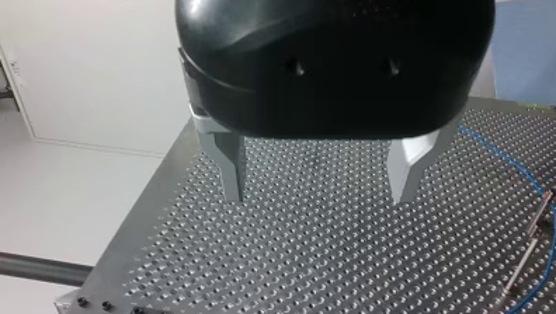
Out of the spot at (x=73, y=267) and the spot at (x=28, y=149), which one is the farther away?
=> Looks like the spot at (x=28, y=149).
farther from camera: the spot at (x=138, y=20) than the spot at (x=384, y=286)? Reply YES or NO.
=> YES
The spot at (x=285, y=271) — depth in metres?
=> Roughly 0.557 m from the viewpoint.
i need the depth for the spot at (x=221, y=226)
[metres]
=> The camera is 0.620 m from the spot at (x=221, y=226).
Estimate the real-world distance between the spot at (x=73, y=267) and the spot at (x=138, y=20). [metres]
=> Straight line: 1.123 m.
